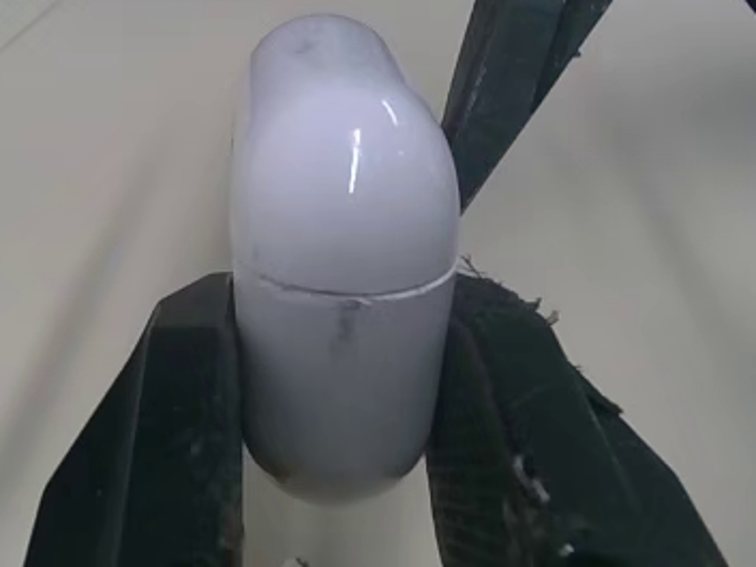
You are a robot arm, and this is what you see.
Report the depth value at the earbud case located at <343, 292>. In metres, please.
Looks like 0.071 m.
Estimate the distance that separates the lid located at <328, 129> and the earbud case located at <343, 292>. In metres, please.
The distance is about 0.014 m.
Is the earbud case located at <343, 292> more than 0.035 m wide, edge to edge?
No.
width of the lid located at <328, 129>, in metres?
About 0.019 m, judging by the image.
